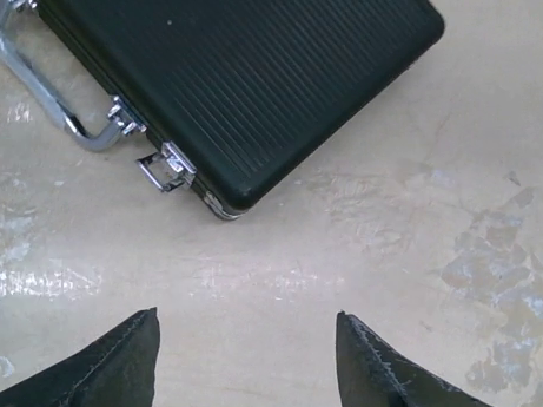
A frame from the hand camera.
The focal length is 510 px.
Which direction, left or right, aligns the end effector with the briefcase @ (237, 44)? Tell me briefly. Measured against the claw, the briefcase @ (237, 44) lies left.
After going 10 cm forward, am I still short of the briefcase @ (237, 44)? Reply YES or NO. YES
